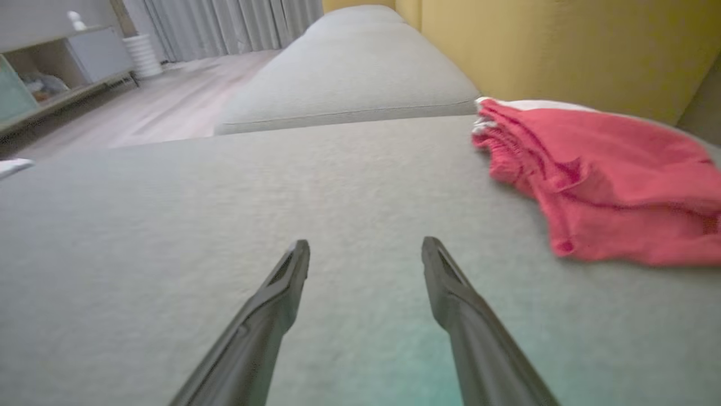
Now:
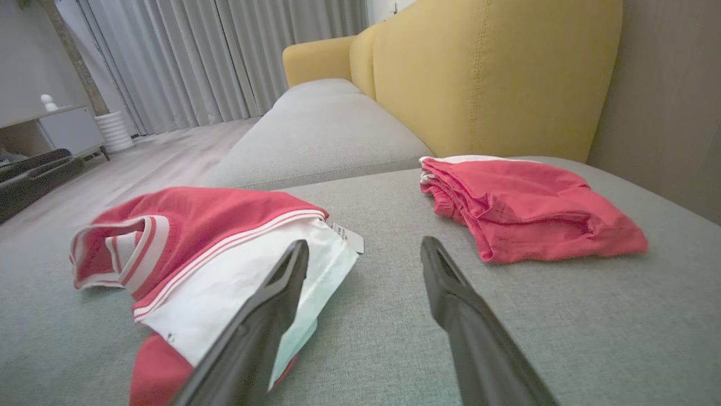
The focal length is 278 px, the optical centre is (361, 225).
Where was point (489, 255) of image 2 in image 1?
[566, 246]
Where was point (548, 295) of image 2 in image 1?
[646, 317]
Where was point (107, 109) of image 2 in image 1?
[135, 31]
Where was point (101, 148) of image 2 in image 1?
[130, 73]
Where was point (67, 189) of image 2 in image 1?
[98, 115]
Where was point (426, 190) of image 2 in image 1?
[479, 144]
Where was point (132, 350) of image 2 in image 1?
[95, 315]
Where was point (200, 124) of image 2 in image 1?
[230, 52]
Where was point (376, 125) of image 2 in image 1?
[419, 59]
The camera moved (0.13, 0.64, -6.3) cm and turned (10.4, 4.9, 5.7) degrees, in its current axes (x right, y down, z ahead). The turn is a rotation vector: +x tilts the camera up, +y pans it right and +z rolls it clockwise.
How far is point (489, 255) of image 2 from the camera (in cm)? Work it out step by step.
In image 1: (566, 246)
Lens distortion: small
Without the rotation = (566, 246) rotated by (-10.4, -4.9, -5.7) degrees = (539, 276)
Parallax in x = 539 - 489 = 50 px
Pixels from centre = 539 - 361 = 178 px
Depth = (focal length * move right - pixels from centre * move ahead) / parallax = (278 * 0.13 - 178 * (-6.3)) / 50 = (36.14 - (-1121.4)) / 50 = 1157.54 / 50 = 23.2 cm
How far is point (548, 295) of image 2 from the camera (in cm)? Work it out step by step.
In image 1: (646, 317)
Lens distortion: too large to triangulate
Estimated depth ~ 20.1 cm
